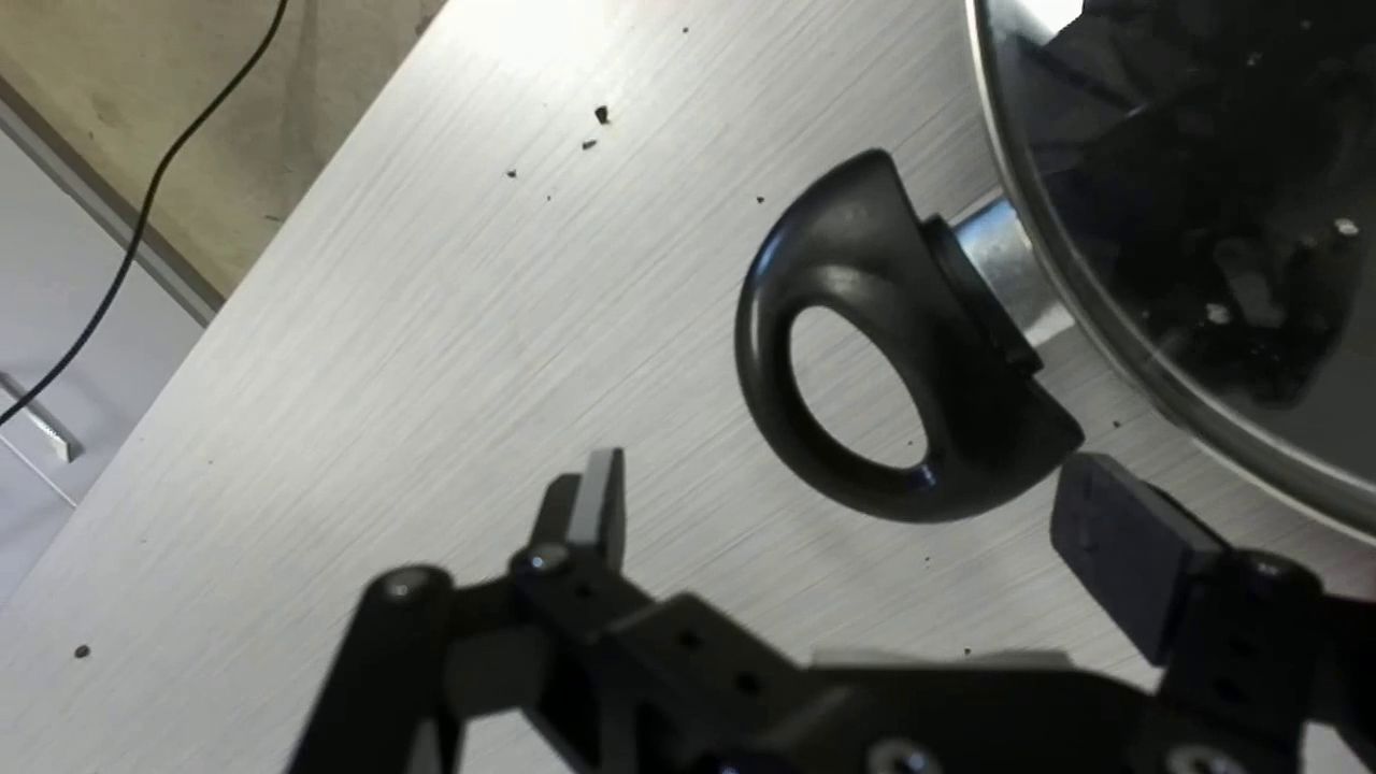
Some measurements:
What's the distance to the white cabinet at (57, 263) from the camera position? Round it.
138 cm
